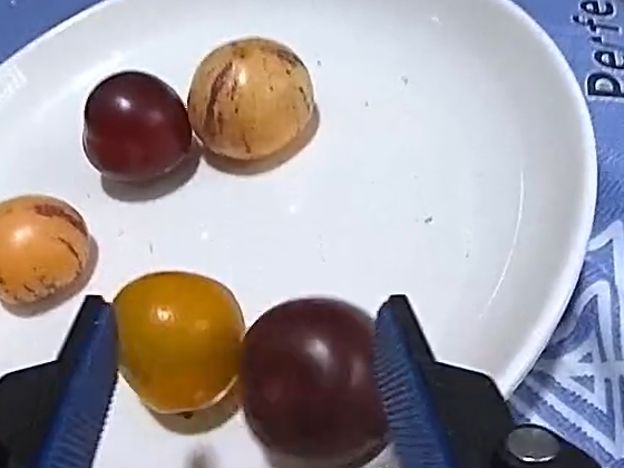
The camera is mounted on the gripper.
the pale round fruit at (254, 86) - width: 0.043 metres
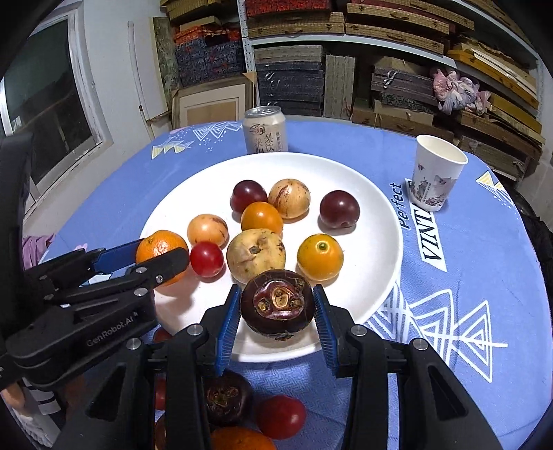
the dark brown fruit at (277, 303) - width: 0.040 metres
